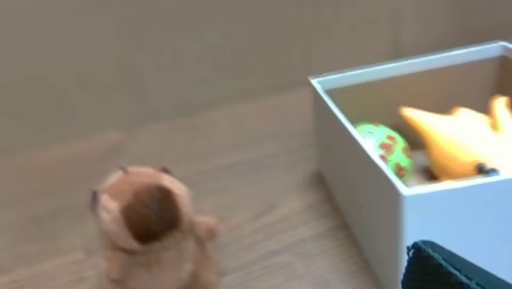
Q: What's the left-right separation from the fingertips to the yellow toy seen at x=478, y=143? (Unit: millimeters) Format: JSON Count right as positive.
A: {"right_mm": 223}
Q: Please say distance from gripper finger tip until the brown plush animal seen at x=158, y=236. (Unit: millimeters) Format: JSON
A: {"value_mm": 204}
